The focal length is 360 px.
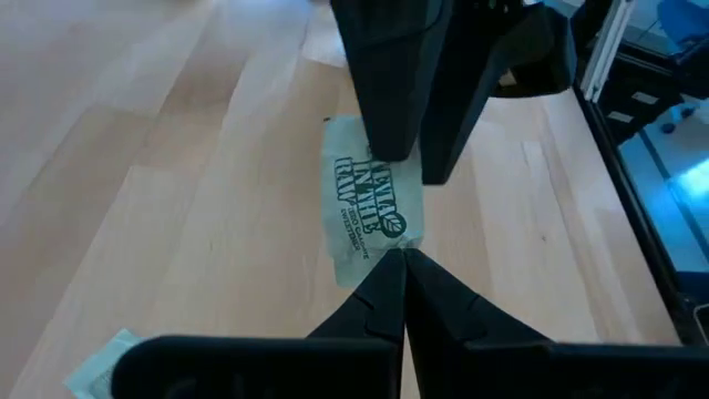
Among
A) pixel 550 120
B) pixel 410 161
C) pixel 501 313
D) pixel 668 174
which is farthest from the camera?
pixel 668 174

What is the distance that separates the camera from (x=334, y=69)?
375 millimetres

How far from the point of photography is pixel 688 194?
2.252m

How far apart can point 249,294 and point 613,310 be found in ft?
1.009

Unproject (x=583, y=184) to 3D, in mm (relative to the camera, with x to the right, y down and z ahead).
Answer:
(252, -20, 397)

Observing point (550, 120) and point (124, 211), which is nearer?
point (124, 211)

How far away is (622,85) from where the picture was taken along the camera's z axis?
0.588 metres

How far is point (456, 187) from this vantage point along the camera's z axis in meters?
0.336

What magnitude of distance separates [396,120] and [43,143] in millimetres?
265

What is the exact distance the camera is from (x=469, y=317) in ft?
0.211

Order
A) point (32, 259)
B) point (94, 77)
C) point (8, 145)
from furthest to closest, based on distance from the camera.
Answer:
point (94, 77) > point (8, 145) > point (32, 259)

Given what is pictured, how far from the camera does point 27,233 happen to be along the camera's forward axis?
0.692 ft

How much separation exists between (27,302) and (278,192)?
0.158 m

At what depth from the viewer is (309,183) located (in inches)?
11.41

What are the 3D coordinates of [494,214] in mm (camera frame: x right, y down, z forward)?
(127, 11, 332)

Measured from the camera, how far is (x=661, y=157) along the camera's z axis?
241.9 centimetres

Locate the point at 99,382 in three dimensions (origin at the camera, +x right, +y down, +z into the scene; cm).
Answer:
(-13.4, 9.4, 18.4)

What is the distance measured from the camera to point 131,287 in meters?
0.212

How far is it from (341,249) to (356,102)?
267mm

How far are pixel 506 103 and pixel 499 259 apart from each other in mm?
226

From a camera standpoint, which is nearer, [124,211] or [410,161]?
[410,161]

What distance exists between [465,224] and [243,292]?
7.60 inches
